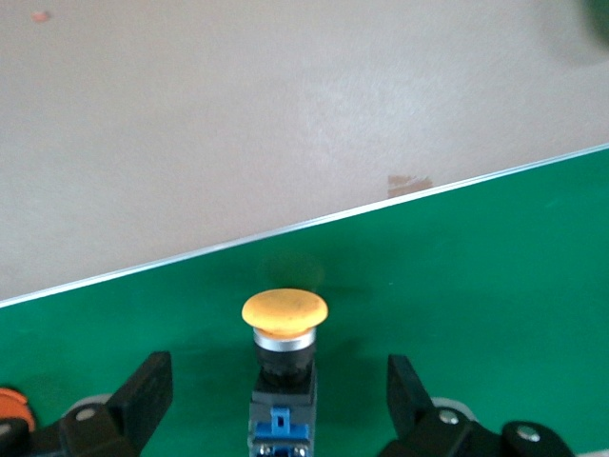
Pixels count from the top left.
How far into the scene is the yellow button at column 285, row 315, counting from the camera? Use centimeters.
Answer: Its depth is about 15.9cm.
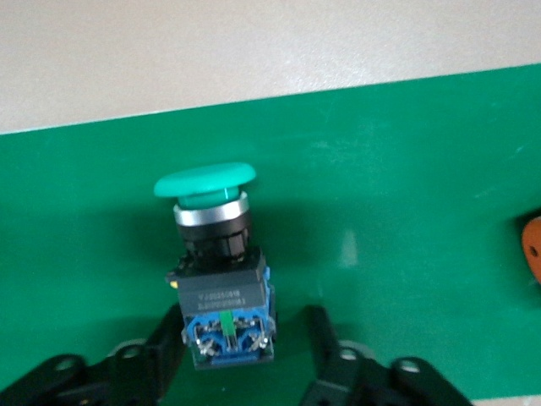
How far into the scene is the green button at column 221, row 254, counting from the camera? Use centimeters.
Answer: Its depth is about 12.2cm.
